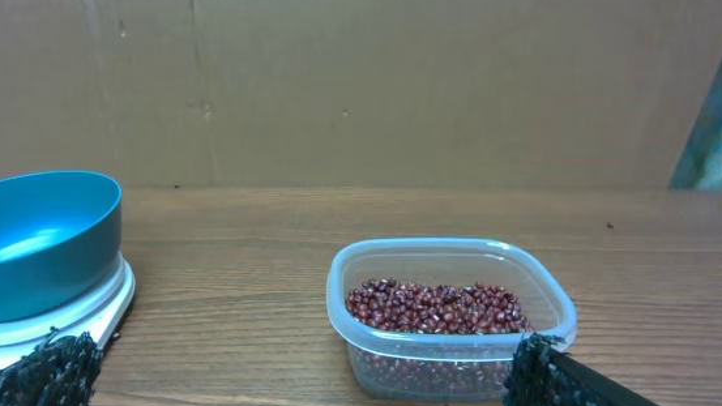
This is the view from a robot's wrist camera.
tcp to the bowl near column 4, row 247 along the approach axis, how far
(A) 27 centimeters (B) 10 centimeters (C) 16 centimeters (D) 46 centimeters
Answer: (A)
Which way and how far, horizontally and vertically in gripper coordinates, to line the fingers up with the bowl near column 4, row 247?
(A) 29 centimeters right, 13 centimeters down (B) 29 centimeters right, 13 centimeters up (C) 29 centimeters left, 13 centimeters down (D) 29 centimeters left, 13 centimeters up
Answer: (C)
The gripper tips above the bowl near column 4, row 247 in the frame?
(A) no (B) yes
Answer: (A)
